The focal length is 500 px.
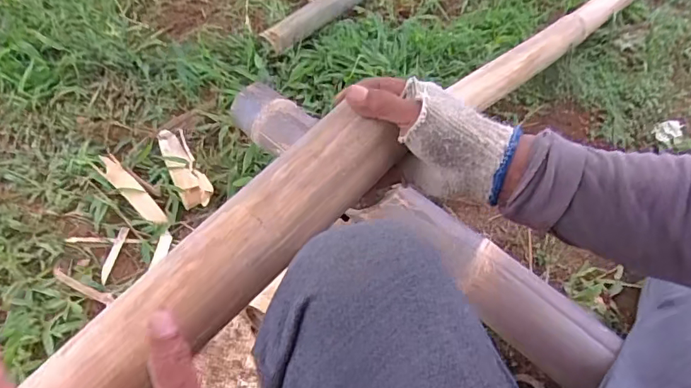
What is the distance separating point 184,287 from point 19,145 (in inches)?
32.42

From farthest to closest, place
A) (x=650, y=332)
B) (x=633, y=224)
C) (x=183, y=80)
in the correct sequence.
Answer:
(x=183, y=80)
(x=650, y=332)
(x=633, y=224)

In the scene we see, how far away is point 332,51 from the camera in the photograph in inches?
47.62

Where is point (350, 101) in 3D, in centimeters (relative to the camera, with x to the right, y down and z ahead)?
(0.4, -7.8, 41.7)

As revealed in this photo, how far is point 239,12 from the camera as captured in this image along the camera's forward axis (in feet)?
4.441

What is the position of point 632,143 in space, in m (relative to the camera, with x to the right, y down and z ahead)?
(0.609, -0.106, 1.062)

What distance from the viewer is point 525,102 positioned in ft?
3.766

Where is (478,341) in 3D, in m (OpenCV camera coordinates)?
(0.086, 0.096, 0.325)

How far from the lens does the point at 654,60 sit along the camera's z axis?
1.264 meters

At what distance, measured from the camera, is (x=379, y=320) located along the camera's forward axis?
287 mm

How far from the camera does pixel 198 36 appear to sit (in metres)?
1.170

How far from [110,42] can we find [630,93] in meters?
1.224

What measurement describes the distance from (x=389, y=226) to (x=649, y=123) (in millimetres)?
1018

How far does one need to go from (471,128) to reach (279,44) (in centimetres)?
88.3

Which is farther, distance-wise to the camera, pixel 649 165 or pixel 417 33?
pixel 417 33

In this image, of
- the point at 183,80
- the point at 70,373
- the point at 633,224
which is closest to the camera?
the point at 70,373

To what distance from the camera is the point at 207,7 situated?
1.384 metres

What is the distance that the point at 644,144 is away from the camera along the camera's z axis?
1075 mm

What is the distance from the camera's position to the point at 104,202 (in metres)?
0.886

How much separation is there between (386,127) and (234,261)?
162 mm

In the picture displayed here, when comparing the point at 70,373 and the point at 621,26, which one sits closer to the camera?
the point at 70,373

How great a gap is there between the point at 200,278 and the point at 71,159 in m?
0.716

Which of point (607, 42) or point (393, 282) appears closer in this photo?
point (393, 282)
